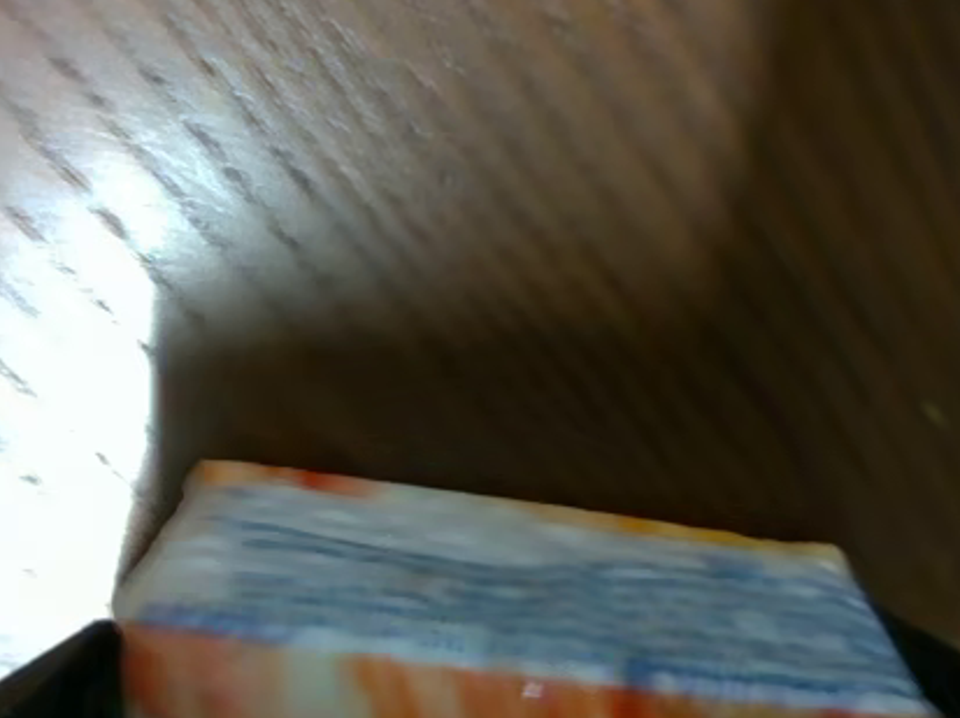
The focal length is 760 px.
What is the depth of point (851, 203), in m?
0.074
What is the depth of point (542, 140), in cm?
7.3
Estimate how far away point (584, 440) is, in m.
0.085
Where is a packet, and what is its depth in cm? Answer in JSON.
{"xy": [421, 654], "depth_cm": 6.3}
